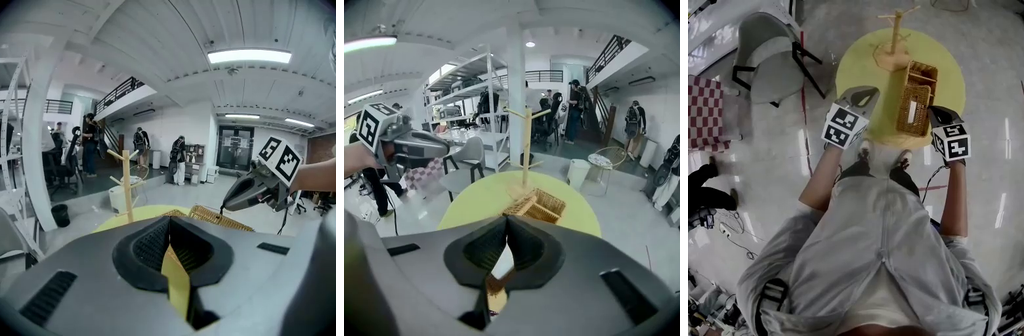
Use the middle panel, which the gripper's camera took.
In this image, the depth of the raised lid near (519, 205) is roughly 0.3 m.
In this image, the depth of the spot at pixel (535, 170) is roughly 1.9 m.
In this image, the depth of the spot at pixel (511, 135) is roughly 1.8 m.
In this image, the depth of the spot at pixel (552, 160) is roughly 1.8 m.
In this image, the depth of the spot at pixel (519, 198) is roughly 0.4 m.
